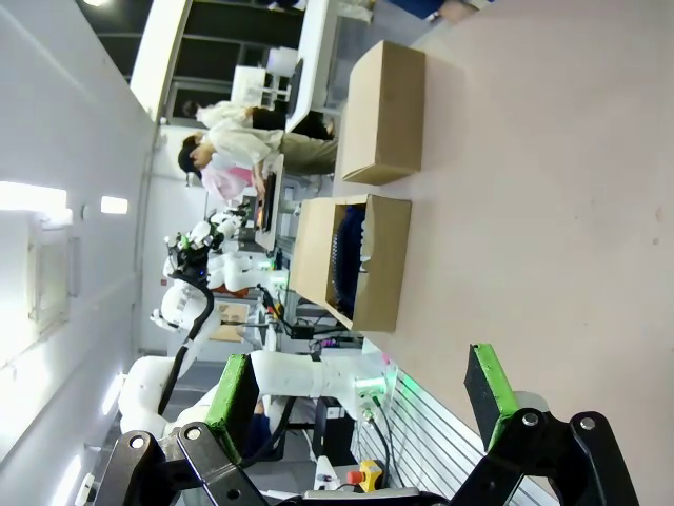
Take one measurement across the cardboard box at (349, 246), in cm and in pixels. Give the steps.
Actual size ≈ 24.5 cm
Edge pixels: (339, 321), (357, 196)
Size in the image = sqrt((357 - 339)^2 + (321 - 196)^2) = 126 px
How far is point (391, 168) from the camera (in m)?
0.649
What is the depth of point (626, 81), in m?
0.258
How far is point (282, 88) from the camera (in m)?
4.774
